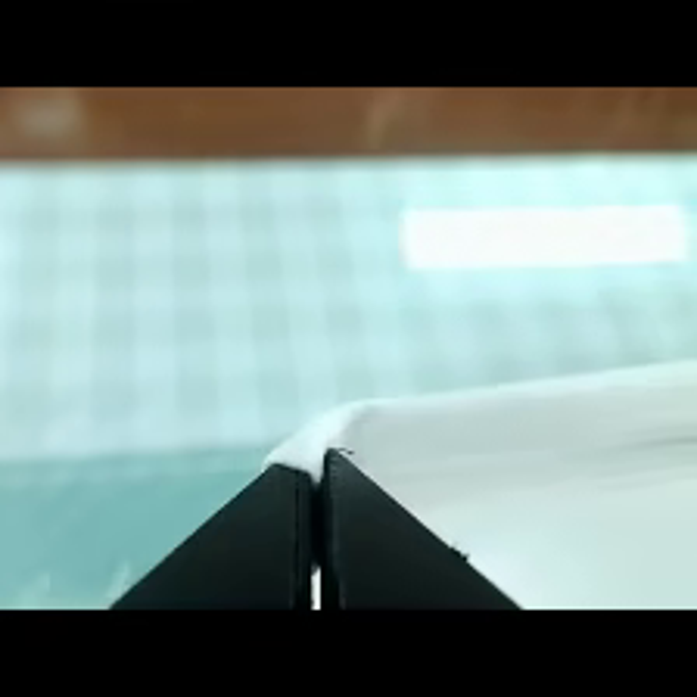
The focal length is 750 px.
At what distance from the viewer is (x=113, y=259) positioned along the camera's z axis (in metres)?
0.775

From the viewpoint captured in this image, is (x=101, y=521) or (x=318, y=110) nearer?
(x=101, y=521)

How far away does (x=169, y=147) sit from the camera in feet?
2.808

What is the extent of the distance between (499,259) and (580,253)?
0.097m

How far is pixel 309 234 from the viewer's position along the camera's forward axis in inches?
32.50

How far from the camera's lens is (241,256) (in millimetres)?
801

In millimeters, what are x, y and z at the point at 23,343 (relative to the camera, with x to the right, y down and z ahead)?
(-289, -16, 717)

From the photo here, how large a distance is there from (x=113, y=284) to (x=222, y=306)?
0.368ft

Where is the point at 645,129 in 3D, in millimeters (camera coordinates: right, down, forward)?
(408, -295, 952)

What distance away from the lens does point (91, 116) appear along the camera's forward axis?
0.869 meters

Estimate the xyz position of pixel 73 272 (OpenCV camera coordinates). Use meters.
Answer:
(-0.257, -0.090, 0.762)

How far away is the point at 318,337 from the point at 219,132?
0.294 meters

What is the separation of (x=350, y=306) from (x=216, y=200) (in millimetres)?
194

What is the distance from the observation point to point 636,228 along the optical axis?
2.871 feet

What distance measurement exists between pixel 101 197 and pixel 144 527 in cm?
37.4

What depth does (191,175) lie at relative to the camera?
840 millimetres

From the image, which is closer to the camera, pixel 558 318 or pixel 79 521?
pixel 79 521

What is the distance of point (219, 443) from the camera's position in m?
0.694

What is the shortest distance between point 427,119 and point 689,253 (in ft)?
1.138

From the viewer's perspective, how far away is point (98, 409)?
0.695m

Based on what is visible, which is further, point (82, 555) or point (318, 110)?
point (318, 110)
